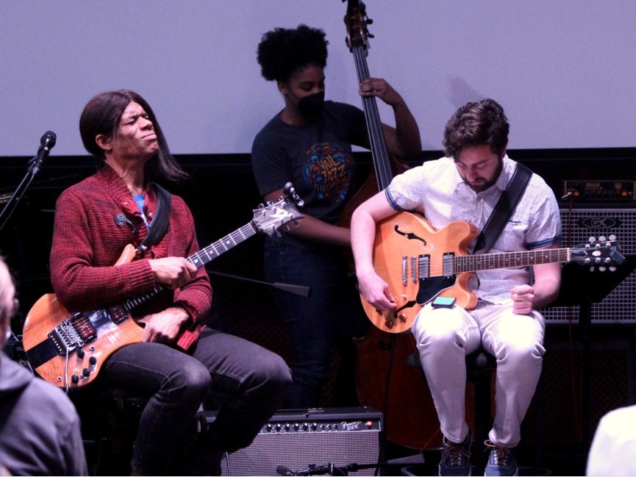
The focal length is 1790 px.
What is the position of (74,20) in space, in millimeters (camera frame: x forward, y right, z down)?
(8809, -1198, -1075)

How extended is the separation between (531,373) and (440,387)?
1.12ft

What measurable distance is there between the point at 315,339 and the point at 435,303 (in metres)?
1.20

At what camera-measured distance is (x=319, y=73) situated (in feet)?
26.7

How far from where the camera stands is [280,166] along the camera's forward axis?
7966mm

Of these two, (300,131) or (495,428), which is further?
(300,131)

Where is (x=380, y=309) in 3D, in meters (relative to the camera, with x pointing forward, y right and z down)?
(7.10, 0.25, 0.28)

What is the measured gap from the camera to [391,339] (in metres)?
7.50

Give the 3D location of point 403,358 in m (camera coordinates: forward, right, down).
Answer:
(7.52, 0.36, 0.50)

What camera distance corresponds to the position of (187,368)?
599 centimetres

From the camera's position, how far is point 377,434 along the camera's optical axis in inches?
272

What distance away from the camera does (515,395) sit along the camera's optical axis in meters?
6.31

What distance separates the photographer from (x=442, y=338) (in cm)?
631

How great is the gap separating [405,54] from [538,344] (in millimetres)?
2737

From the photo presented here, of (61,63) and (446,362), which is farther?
(61,63)

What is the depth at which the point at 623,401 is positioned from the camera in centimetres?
904

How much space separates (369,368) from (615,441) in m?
5.01

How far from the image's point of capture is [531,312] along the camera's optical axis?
21.7 feet

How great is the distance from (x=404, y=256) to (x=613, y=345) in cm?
128

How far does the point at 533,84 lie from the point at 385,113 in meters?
0.73

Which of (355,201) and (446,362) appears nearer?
(446,362)
